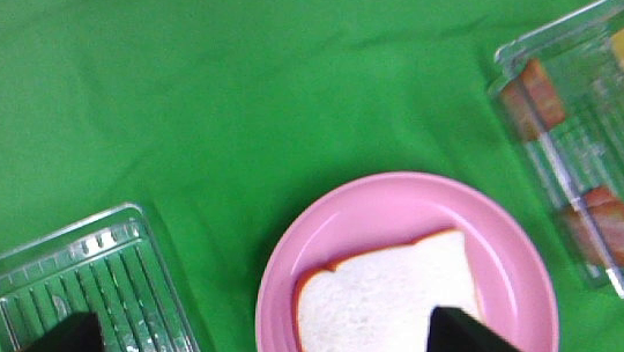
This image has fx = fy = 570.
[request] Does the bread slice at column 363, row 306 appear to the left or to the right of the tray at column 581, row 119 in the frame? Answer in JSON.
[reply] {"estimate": "left"}
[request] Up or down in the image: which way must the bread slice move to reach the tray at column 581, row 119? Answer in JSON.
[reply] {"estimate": "up"}
